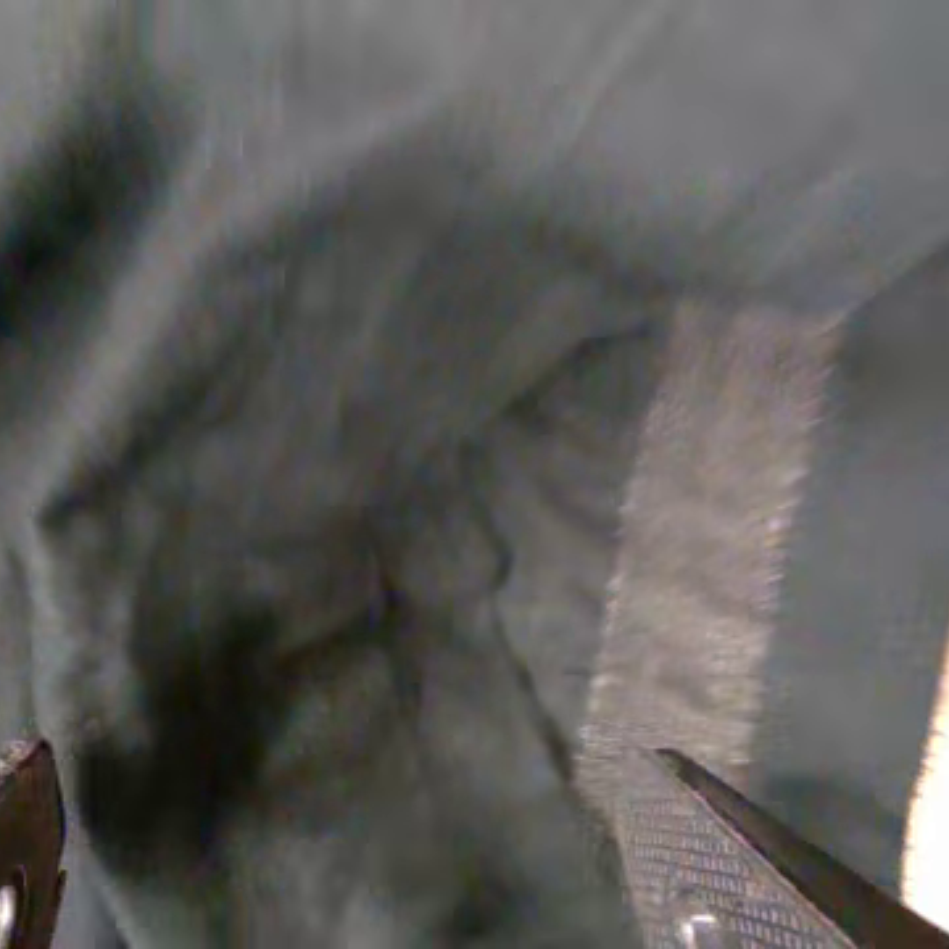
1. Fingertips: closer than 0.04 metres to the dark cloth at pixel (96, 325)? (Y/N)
N
